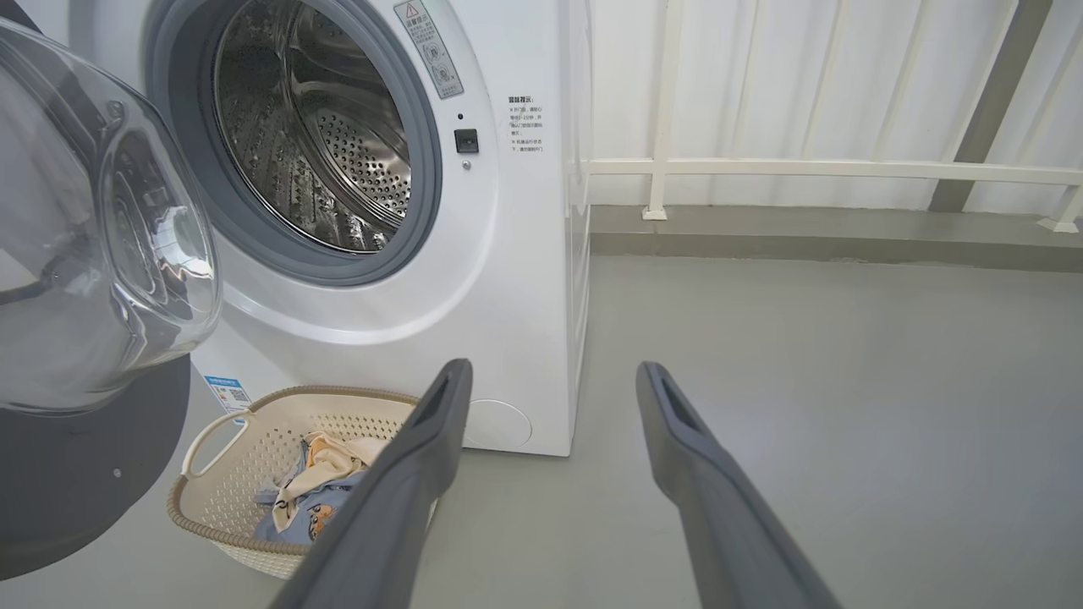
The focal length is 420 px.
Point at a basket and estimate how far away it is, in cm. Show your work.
Pixel: (216, 512)
Opposite edges: (216, 543), (332, 387)
Span in pixels = sqrt((332 - 216)^2 + (543 - 387)^2) = 194 px
True span ≈ 21.7 cm
Depth = focal length * true span / span in pixels = 420 * 21.7 / 194 = 47.0 cm
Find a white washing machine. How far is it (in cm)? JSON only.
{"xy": [453, 204], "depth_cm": 41.9}
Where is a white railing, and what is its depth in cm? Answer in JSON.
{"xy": [937, 170], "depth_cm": 103.5}
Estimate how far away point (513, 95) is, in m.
0.341
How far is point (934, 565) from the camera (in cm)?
44.2
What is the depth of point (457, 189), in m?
0.410
